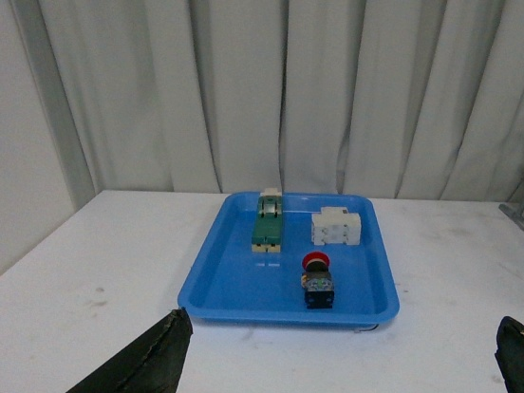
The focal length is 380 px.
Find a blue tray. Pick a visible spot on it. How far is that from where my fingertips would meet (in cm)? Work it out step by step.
Where the fingertips would meet: pixel (336, 313), depth: about 10.2 cm
Blue tray: pixel (236, 280), depth: about 53.1 cm
Ahead = object depth - fingertip depth = 53.1 - 10.2 = 42.9 cm
Right of the fingertips: about -10.2 cm
Down from the fingertips: about 4.4 cm
Total distance = sqrt(ahead^2 + right^2 + down^2) = sqrt(42.9^2 + (-10.2)^2 + 4.4^2) = 44.3 cm
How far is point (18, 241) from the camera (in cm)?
57.2
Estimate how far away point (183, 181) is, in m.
0.741
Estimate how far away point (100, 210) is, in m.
0.699
